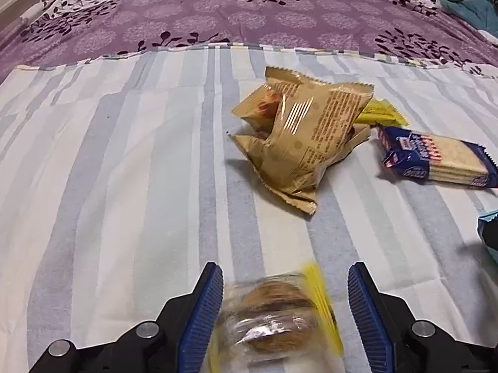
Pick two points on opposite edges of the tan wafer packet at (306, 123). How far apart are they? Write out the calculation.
Real size ~ 8.6 cm
Opposite edges: (271, 191), (328, 83)
Apparent size = sqrt((328 - 271)**2 + (191 - 83)**2) = 122 px
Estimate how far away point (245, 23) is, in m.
0.600
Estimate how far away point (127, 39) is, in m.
0.526
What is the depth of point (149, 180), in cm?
22.0
